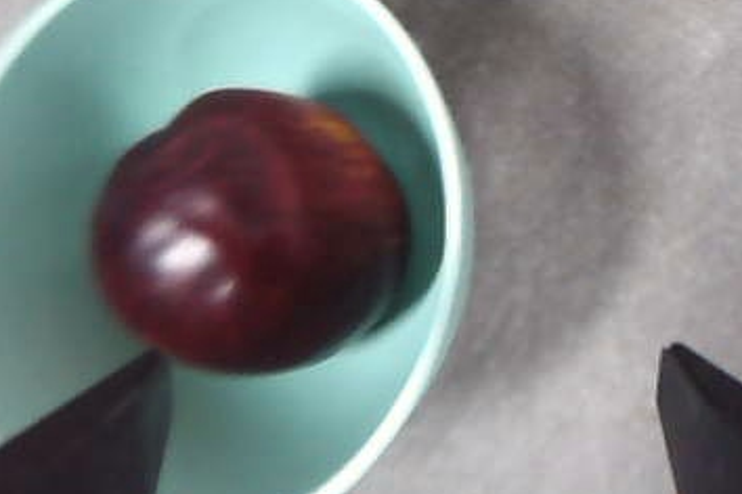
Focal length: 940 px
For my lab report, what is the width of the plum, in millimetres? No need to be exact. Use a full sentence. The breadth of the plum is about 60 mm.
